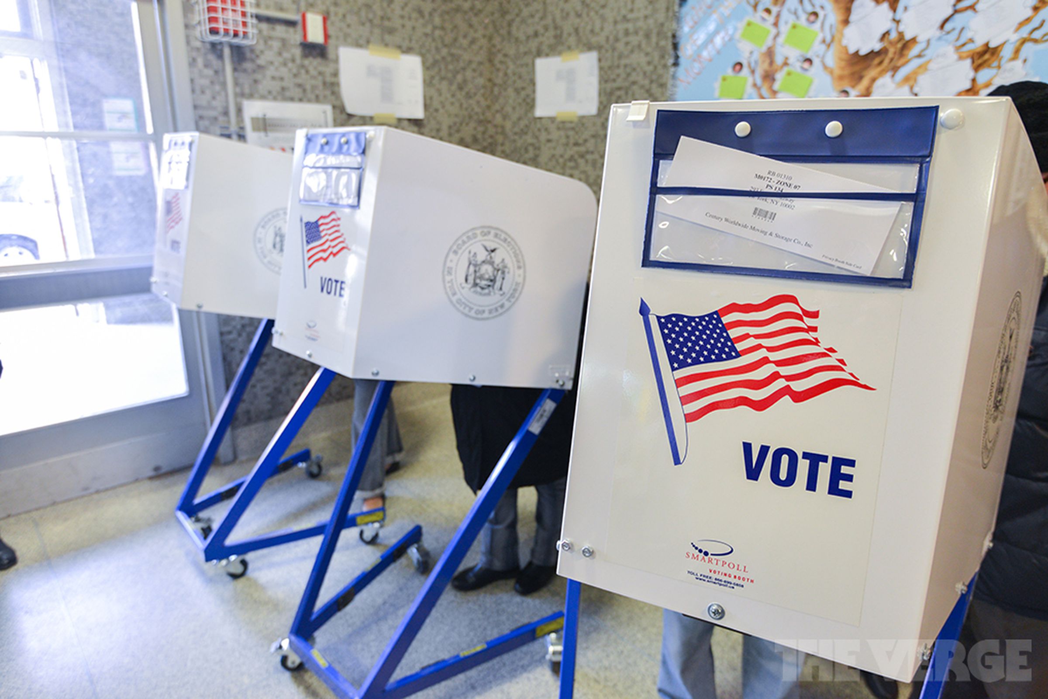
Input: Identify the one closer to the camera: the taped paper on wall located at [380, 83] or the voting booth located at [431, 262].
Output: It looks like the voting booth is nearer.
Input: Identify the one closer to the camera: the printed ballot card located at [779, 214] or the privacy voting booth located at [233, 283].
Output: It looks like the printed ballot card is nearer.
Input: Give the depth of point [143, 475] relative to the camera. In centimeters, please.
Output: Roughly 245.8cm from the viewpoint.
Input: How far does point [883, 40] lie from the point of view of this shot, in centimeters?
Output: 200.0cm.
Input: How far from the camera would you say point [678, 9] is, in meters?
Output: Looks like 2.406m.
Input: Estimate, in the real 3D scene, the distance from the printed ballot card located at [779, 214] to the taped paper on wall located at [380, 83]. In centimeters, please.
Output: It comes to 217.8cm.
